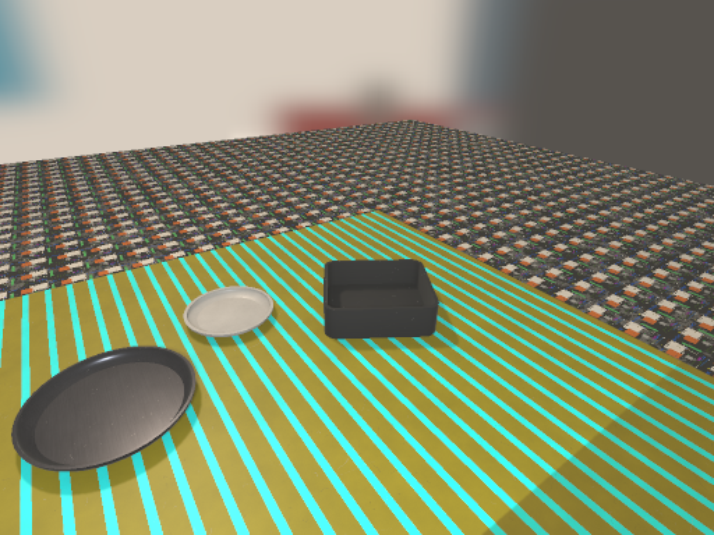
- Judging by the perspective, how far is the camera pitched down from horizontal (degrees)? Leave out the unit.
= 29
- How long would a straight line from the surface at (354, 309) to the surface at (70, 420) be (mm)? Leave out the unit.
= 370
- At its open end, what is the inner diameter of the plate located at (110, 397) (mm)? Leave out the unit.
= 183
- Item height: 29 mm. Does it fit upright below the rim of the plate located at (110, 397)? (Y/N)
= N
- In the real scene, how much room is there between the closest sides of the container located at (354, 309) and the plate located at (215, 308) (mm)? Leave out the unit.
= 82
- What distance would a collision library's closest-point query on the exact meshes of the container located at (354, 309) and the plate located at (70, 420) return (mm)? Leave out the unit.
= 192
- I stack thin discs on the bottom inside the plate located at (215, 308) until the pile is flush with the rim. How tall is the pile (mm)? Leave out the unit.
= 12
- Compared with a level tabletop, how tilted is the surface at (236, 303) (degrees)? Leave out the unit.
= 2
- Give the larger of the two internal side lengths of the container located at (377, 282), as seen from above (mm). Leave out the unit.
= 163
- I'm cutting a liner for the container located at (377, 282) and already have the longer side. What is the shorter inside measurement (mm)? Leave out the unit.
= 145
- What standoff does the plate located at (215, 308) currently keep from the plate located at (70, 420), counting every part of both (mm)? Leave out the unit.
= 51
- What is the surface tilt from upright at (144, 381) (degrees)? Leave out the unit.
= 90
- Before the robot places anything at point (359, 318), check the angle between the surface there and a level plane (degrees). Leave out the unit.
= 90
